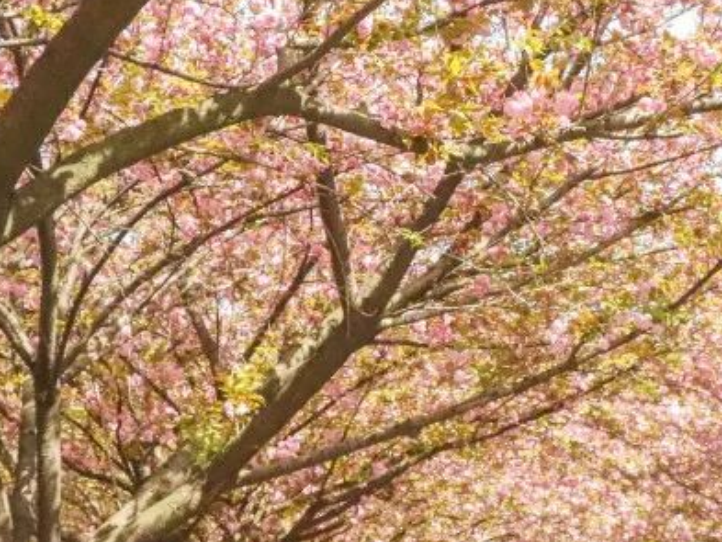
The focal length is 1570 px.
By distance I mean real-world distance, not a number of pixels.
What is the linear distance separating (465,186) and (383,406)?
6.82 meters

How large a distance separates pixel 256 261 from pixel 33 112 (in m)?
8.74

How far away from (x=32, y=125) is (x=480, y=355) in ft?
31.8

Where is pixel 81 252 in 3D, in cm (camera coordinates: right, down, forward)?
(-204, -14, 1163)

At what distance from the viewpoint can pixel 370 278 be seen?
1365 centimetres

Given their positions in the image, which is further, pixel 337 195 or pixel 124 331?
pixel 124 331

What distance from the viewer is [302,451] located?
17.1m

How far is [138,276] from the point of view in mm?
12462

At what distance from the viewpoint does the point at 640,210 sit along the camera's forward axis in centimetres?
1204

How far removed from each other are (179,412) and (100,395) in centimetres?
244

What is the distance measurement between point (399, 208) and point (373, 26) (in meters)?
4.02

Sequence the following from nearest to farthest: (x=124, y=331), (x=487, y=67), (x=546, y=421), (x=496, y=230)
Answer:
(x=487, y=67), (x=496, y=230), (x=124, y=331), (x=546, y=421)

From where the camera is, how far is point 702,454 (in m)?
24.2

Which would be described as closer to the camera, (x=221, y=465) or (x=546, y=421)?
(x=221, y=465)

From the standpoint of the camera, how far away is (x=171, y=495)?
31.8ft

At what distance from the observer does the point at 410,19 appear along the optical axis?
8217mm

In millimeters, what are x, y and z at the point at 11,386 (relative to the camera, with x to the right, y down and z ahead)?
(-3415, 1135, 15637)

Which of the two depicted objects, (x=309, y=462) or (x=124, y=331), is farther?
(x=124, y=331)

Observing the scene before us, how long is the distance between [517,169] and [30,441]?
170 inches

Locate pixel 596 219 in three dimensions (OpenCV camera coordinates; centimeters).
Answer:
(183, -40, 1211)

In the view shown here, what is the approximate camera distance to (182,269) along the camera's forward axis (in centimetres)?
1330

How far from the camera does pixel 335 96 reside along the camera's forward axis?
10.7 m

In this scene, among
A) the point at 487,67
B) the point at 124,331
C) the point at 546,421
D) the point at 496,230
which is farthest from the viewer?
the point at 546,421
